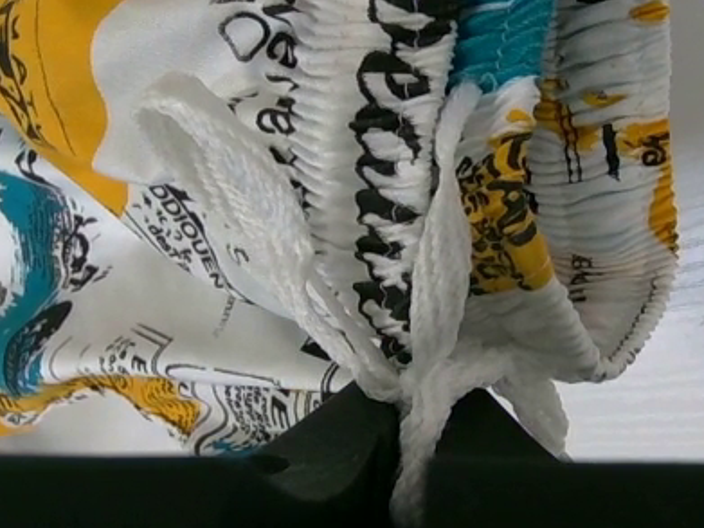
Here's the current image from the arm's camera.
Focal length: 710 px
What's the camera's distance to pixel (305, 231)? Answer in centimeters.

11.2 cm

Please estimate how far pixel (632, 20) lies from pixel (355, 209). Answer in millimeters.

54 mm

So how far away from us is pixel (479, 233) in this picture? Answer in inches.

4.3 in

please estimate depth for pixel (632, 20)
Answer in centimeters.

10.8 cm

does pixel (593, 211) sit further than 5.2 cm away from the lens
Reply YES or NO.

YES

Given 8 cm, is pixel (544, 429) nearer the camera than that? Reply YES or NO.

NO

